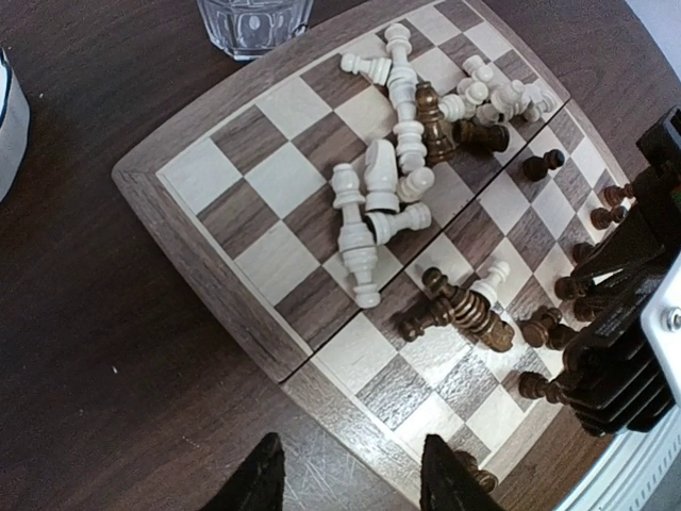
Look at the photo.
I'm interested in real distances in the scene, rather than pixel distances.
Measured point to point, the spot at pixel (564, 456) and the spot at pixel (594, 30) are 44.3 cm apart.
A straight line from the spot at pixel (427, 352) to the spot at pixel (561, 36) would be 34.0 cm long.
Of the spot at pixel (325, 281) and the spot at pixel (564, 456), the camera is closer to the spot at pixel (325, 281).
